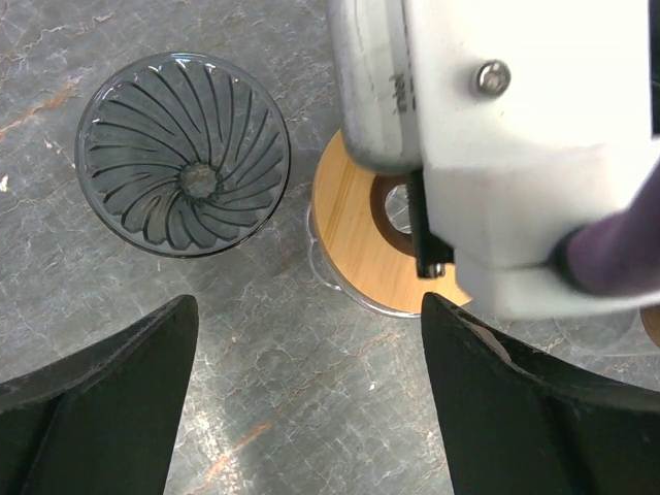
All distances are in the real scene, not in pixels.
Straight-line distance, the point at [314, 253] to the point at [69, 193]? ~17.2cm.
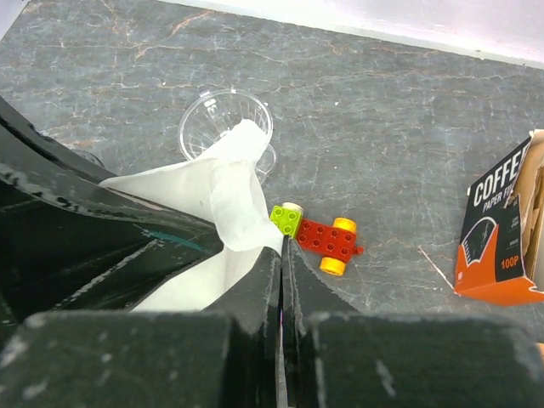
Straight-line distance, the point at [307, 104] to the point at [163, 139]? ~20.3cm.
